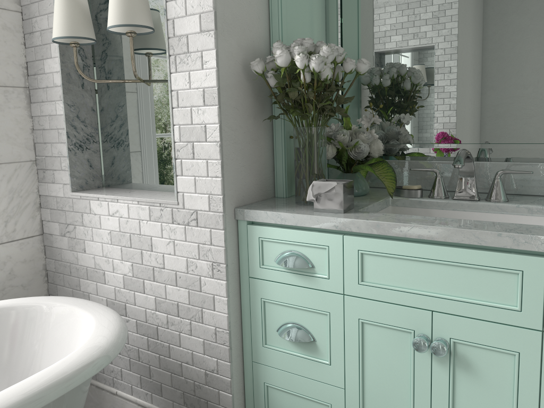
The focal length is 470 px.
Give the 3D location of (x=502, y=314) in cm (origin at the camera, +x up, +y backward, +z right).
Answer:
(-38, -136, 67)

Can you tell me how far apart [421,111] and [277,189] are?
74 cm

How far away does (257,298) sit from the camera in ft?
6.03

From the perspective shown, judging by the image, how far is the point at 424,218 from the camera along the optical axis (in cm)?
155

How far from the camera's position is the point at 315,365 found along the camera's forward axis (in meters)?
1.73

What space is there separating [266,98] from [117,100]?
0.78 metres

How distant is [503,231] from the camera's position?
4.37 ft

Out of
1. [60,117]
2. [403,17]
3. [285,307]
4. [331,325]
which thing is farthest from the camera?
[60,117]

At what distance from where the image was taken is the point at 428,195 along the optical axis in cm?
195

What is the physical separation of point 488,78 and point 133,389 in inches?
82.9

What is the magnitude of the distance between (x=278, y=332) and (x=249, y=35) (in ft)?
3.82

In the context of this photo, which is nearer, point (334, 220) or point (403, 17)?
point (334, 220)

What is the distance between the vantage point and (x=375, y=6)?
216 cm

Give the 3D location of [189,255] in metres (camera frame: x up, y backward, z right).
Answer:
(-0.29, -1.90, -0.33)

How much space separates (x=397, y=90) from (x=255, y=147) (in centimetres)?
73

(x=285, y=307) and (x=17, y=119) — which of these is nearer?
(x=285, y=307)

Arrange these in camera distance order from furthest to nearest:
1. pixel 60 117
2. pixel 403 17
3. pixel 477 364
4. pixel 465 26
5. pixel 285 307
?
pixel 60 117 → pixel 403 17 → pixel 465 26 → pixel 285 307 → pixel 477 364

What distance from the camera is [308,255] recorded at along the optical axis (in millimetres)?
1693

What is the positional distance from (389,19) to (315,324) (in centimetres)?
138

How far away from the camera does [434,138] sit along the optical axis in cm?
210

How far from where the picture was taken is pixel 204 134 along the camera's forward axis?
1.78 metres

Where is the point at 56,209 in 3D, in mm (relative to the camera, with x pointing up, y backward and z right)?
(-128, -2370, -1084)

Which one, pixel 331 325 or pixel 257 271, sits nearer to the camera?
pixel 331 325
